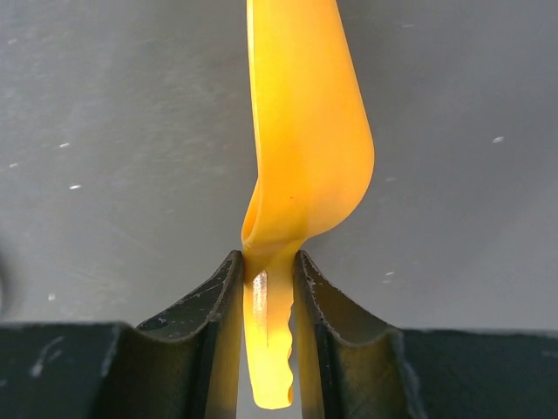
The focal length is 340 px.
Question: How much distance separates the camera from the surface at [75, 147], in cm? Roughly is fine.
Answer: 16 centimetres

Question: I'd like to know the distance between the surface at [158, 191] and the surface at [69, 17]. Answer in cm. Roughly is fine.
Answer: 8 centimetres

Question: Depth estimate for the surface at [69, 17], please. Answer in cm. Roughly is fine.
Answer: 14 centimetres

